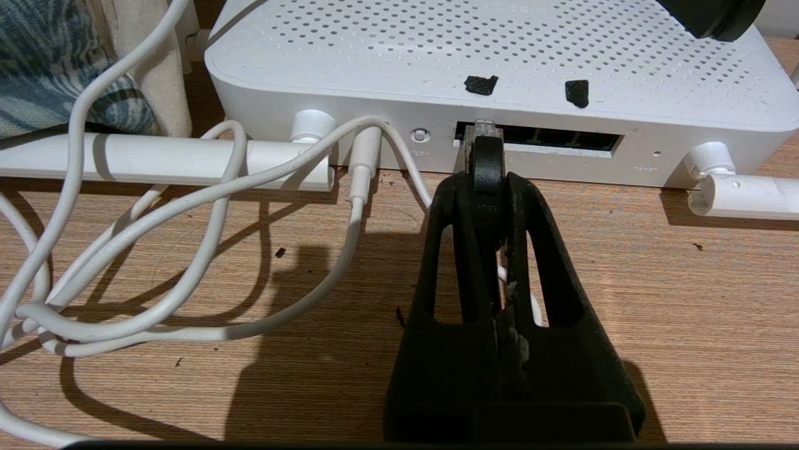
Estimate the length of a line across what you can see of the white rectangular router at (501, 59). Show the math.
Actual size: about 19.7 cm
Edges: (211, 40), (789, 78)
Apparent size = sqrt((789 - 211)^2 + (78 - 40)^2) = 579 px
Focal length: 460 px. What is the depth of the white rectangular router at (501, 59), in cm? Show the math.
Depth = focal length * actual size / apparent size = 460 * 19.7 / 579 = 15.7 cm
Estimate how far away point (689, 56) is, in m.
0.16
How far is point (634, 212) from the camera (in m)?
0.16
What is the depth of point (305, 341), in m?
0.13
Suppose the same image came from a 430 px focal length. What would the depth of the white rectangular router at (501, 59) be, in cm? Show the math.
Depth = focal length * actual size / apparent size = 430 * 19.7 / 579 = 14.6 cm
